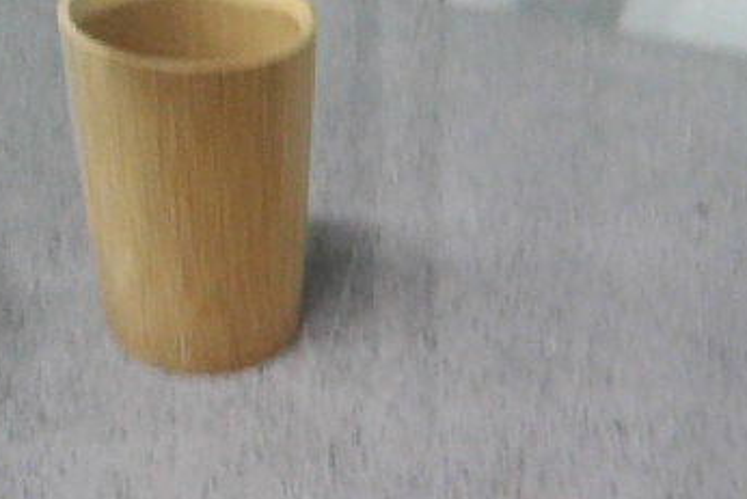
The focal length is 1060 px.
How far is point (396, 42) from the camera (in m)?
0.632
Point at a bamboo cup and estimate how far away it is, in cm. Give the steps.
Location: (214, 301)
Edge pixels: (80, 162), (309, 162)
Apparent span = 309 - 80 = 229 px
Physical span: about 7.9 cm
Distance = focal length * physical span / apparent span = 1060 * 7.9 / 229 = 36.6 cm
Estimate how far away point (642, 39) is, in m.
0.675
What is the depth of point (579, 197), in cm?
54.1
